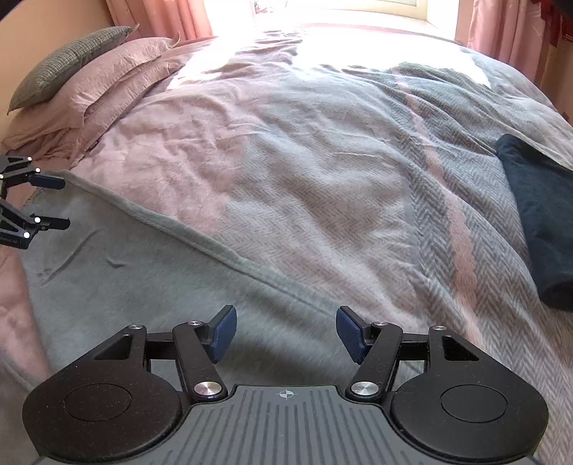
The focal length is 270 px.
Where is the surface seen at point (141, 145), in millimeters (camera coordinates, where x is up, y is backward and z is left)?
(193, -423, 274)

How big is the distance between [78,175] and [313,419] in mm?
634

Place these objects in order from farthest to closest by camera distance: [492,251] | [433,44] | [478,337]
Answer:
[433,44] → [492,251] → [478,337]

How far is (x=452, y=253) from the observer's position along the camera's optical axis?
0.23 meters

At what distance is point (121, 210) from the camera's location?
1.080ft

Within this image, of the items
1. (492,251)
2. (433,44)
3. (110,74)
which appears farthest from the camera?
(433,44)

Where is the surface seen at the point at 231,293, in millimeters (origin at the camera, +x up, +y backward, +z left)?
(-40, -226, 48)

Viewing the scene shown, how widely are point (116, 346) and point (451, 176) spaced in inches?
14.67

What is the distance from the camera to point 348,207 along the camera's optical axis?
0.29m

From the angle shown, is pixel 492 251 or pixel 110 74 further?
pixel 110 74

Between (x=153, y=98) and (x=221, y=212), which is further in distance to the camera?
(x=153, y=98)

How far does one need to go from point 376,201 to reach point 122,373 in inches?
11.33

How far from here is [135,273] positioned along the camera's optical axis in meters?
0.27

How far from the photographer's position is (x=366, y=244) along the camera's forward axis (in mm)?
265

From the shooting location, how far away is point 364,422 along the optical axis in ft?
0.15

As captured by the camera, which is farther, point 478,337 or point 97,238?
point 97,238

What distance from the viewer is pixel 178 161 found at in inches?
14.83

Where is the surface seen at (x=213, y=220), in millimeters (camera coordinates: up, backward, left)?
(31, -302, 85)

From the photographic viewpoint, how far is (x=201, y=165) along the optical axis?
366 millimetres

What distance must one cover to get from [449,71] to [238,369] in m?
0.76

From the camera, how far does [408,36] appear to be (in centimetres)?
64.4

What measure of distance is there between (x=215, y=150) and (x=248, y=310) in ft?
0.90

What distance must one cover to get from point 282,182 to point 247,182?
0.147ft
